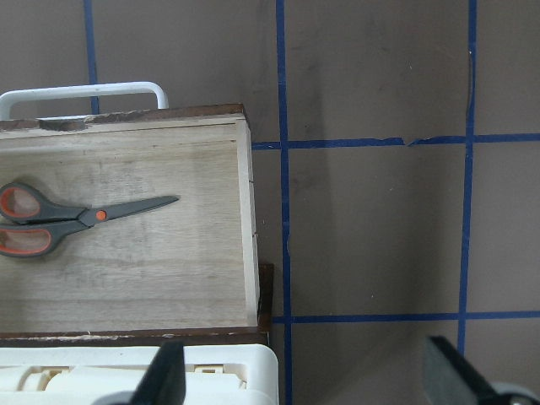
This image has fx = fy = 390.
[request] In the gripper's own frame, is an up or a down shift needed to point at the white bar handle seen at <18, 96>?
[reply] Shift up.
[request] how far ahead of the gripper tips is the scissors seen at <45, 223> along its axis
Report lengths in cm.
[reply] The scissors seen at <45, 223> is 24.3 centimeters ahead.
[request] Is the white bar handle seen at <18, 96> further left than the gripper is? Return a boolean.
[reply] true
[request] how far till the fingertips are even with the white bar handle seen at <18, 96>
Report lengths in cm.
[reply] Around 22.5 centimeters forward.
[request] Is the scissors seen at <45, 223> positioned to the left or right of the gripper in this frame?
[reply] Going by the photo, left.
